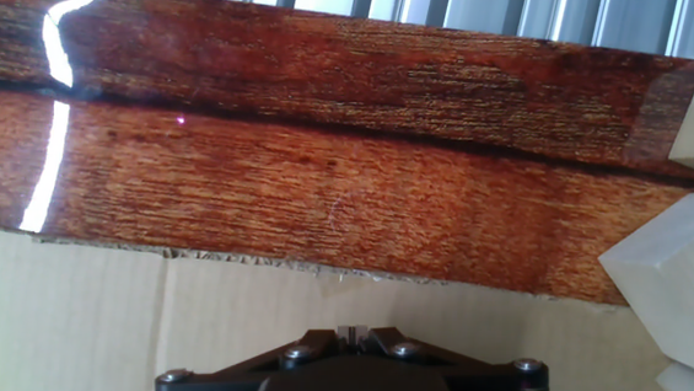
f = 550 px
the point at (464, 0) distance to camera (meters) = 0.29
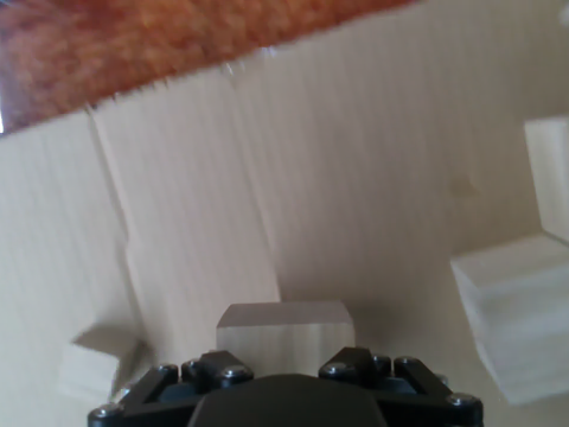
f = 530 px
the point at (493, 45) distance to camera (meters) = 0.28
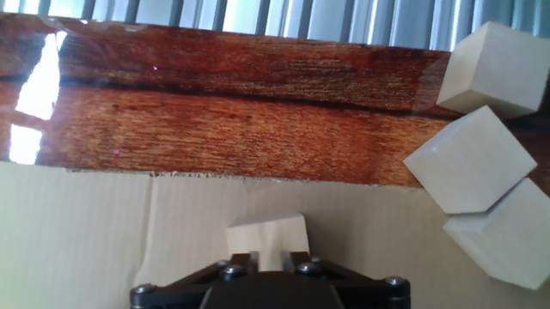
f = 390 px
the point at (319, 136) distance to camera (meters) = 0.36
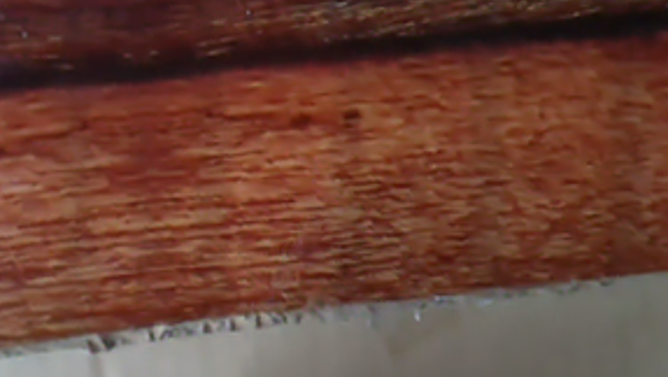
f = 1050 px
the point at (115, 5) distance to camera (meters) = 0.30
